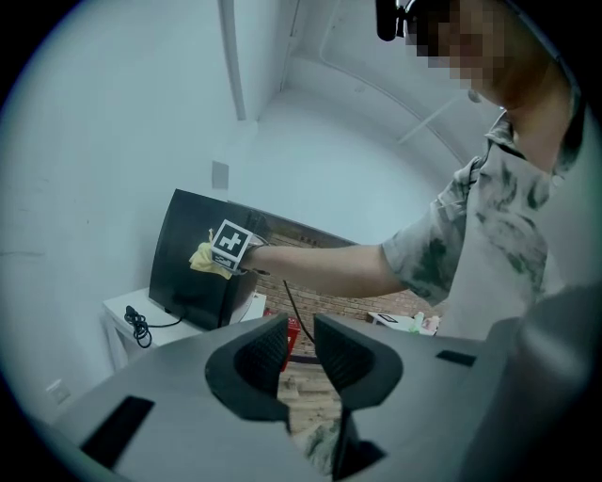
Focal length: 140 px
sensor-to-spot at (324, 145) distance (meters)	1.3
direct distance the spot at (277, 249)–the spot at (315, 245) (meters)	1.1
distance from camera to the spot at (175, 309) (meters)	0.4
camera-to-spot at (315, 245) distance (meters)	1.4
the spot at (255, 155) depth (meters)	1.2
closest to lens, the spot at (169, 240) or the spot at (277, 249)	spot at (277, 249)
